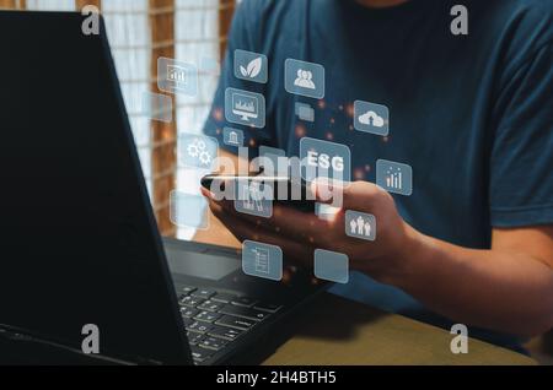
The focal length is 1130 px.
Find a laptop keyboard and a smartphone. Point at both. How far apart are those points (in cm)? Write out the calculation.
Laptop keyboard: pixel (219, 319), depth ~ 122.5 cm
Smartphone: pixel (278, 184), depth ~ 122.7 cm
Offset in the image plane ~ 16.0 cm
Depth offset = 122.7 - 122.5 = 0.2 cm
Total distance = sqrt(offset in the image plane**2 + depth offset**2) = sqrt(16.0**2 + 0.2**2) = 16.0 cm
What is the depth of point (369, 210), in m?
1.257
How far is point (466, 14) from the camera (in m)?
1.517
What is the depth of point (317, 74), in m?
1.669
